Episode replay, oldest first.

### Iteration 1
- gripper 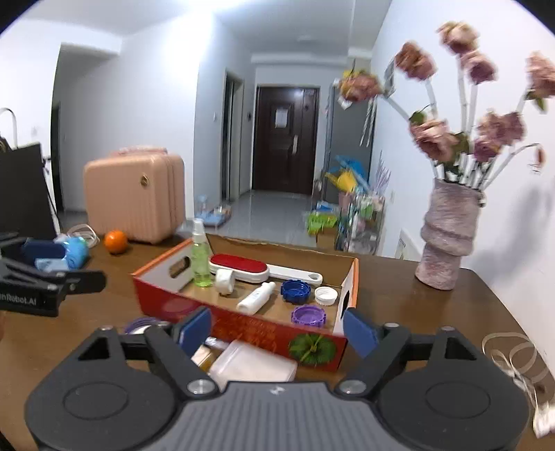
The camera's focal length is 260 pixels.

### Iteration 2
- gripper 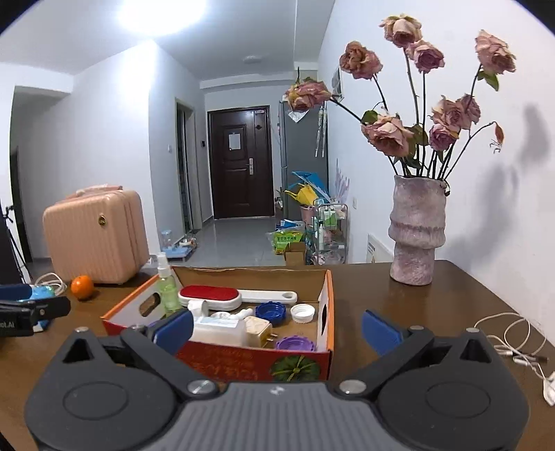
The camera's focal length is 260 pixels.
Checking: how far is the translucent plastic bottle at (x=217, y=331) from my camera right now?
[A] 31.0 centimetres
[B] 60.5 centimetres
A
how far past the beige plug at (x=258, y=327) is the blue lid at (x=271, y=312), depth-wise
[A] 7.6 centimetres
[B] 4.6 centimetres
A
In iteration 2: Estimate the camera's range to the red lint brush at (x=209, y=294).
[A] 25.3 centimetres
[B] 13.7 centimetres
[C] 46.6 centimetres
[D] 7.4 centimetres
C
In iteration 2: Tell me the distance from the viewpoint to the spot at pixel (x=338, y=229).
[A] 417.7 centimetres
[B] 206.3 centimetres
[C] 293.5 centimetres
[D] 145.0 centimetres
B
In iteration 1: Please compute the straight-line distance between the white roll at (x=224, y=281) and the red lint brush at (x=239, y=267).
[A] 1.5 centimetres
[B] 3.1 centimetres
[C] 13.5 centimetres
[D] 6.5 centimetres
D
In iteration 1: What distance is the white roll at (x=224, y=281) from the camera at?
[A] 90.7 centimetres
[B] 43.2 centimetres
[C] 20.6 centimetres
B
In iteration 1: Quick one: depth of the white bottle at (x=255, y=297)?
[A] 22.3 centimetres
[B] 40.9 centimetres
B
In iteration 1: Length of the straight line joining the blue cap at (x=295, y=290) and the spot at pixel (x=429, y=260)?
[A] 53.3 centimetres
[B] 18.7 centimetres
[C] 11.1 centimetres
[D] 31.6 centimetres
D
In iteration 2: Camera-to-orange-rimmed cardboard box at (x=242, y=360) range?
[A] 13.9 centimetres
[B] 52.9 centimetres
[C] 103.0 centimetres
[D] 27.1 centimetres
D
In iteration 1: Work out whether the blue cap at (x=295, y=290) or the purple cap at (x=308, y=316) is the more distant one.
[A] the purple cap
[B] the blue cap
B
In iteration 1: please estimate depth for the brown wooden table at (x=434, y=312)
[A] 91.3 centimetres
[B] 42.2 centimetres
B
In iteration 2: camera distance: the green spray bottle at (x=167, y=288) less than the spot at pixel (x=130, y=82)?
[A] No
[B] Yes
B
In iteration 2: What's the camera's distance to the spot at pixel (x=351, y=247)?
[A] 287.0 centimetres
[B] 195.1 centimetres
B
